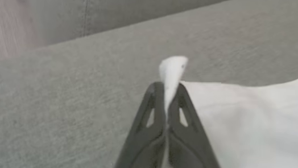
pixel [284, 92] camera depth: 0.149 m
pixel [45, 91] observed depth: 0.154 m
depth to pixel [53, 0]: 0.328 m
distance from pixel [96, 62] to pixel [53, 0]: 0.197 m
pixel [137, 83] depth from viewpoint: 0.159 m
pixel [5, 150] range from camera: 0.132 m
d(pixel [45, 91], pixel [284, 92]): 0.131 m
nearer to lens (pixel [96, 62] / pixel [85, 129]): pixel [85, 129]
